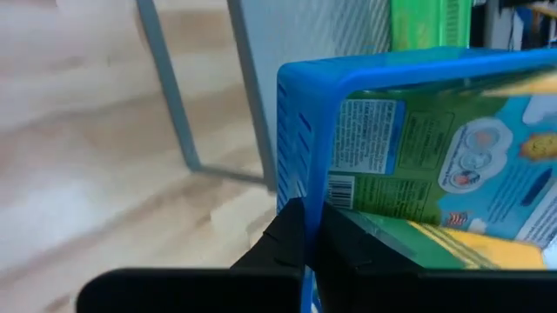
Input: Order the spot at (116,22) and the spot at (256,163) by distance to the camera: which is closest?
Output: The spot at (116,22).
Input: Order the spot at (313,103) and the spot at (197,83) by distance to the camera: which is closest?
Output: The spot at (313,103).
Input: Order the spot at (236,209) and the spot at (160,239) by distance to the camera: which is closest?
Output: The spot at (160,239).
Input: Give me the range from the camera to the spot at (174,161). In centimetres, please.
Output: About 29.2 centimeters.
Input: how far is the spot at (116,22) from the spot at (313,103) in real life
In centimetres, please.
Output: About 24.3 centimeters.
